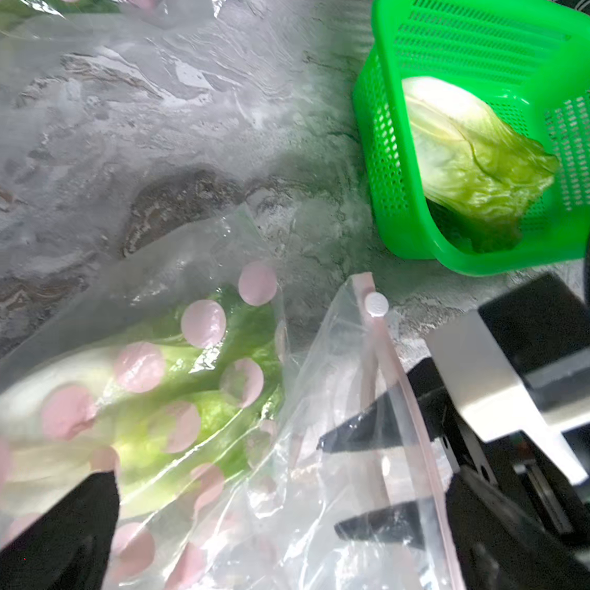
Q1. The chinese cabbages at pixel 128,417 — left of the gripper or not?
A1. yes

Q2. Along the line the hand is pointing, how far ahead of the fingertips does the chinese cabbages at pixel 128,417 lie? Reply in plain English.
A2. Looks like 9.5 cm.

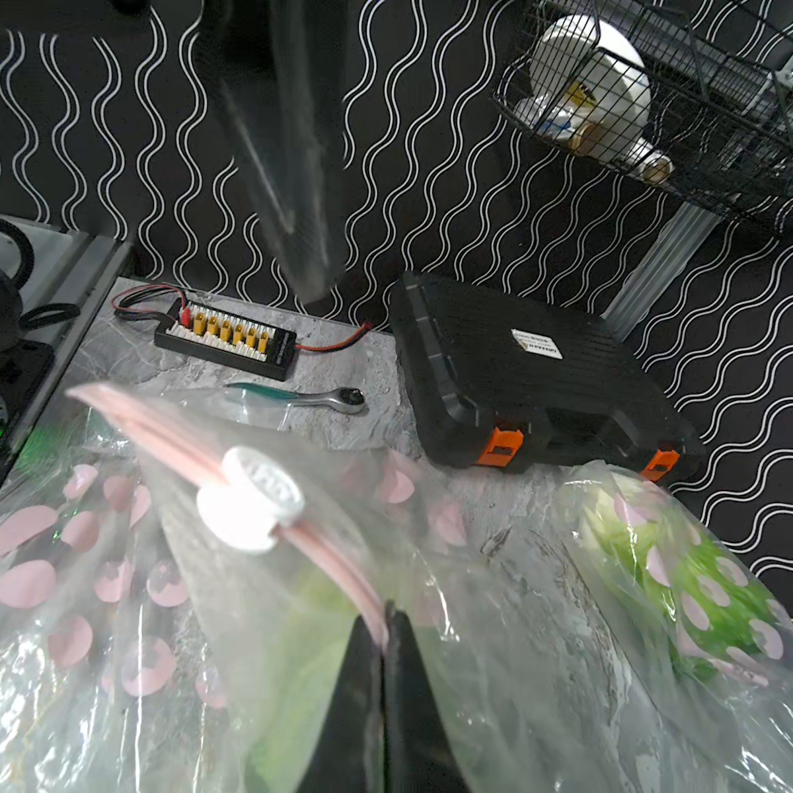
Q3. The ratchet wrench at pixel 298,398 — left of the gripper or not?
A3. yes

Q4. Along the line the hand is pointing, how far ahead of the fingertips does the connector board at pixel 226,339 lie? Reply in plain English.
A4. Looks like 38.2 cm.

